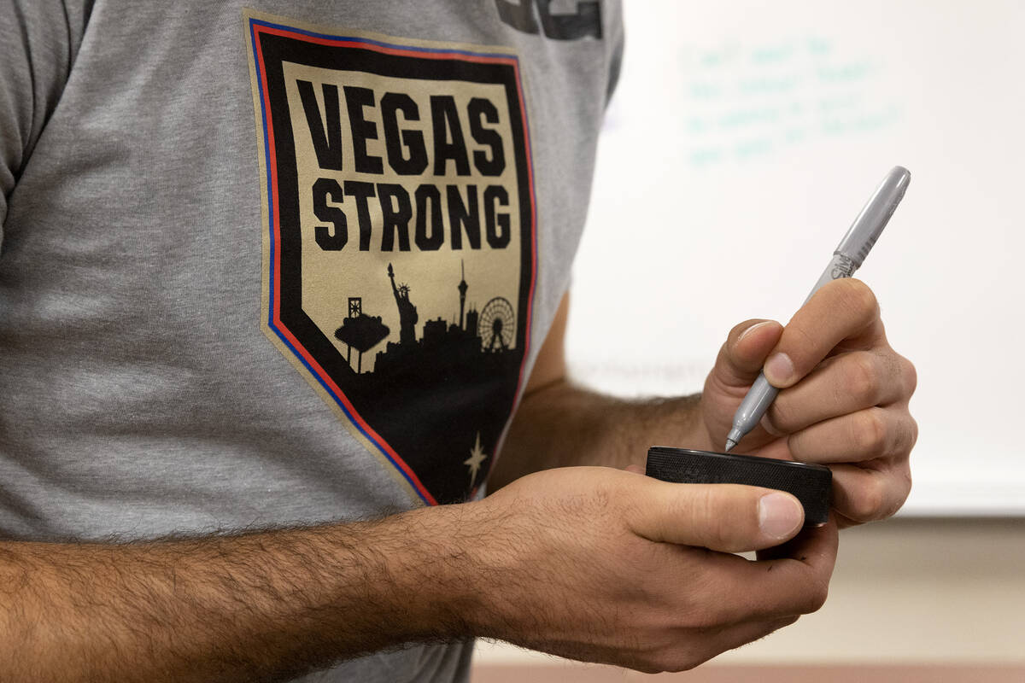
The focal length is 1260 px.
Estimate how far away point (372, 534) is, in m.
0.520
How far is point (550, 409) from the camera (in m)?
0.758
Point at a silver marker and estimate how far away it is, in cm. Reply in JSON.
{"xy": [832, 271], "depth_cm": 55.4}
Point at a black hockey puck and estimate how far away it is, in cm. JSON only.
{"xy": [747, 474], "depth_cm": 48.2}
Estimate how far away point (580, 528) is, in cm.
49.3
